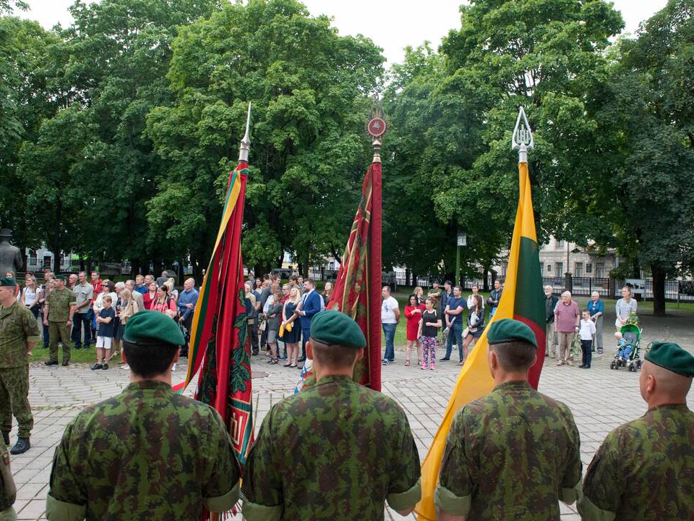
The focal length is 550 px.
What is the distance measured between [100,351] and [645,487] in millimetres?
11737

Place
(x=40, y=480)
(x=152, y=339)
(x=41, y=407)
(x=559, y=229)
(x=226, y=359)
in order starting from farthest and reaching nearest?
(x=559, y=229) > (x=41, y=407) > (x=40, y=480) > (x=226, y=359) > (x=152, y=339)

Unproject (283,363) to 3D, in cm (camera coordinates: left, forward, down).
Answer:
(155, 1329, 250)

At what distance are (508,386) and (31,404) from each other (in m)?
8.24

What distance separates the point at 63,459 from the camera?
257cm

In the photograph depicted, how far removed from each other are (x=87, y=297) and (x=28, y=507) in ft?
33.7

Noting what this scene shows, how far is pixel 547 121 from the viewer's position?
22.7m

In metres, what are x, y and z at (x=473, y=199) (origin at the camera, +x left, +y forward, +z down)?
(-5.76, 24.80, -2.79)

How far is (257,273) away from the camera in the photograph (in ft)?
92.5

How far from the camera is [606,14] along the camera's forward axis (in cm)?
2398

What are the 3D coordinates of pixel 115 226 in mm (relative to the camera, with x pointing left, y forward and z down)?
(12850, 30681, -1867)

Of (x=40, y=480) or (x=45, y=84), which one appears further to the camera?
(x=45, y=84)

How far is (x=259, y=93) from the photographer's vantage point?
25439 millimetres

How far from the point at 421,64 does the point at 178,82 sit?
512 inches

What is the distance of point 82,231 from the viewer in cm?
3459

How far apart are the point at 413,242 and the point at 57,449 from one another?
29.8m

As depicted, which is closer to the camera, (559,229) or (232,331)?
(232,331)

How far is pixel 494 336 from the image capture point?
2.93m

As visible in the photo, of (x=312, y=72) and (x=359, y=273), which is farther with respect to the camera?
(x=312, y=72)

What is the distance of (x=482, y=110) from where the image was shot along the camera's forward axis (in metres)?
25.3

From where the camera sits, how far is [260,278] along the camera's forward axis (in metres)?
24.6

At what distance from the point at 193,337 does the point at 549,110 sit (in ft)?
69.4

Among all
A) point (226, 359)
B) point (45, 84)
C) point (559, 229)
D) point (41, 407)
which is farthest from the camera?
point (45, 84)
